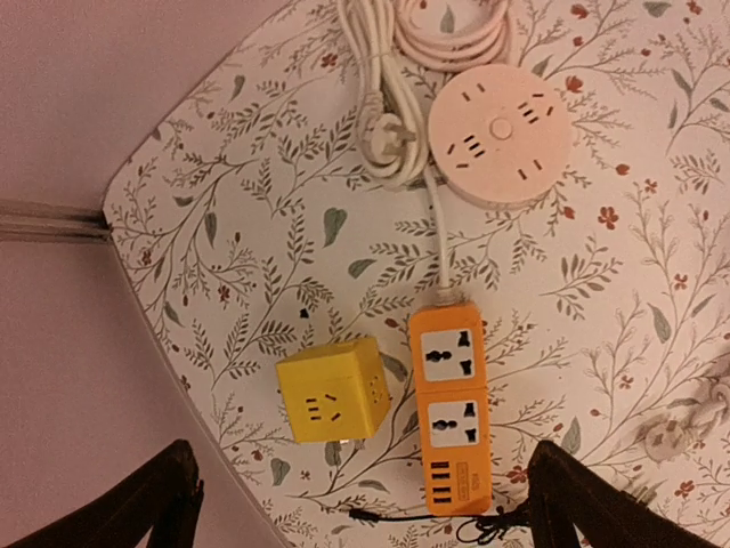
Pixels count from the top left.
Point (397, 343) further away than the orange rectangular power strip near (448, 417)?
Yep.
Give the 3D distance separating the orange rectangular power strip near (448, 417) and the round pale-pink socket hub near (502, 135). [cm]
19.2
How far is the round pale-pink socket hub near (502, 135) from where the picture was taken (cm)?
23.6
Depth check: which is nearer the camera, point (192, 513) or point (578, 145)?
point (192, 513)
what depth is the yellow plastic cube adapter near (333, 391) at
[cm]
24.0
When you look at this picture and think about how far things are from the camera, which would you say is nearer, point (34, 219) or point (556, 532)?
point (556, 532)
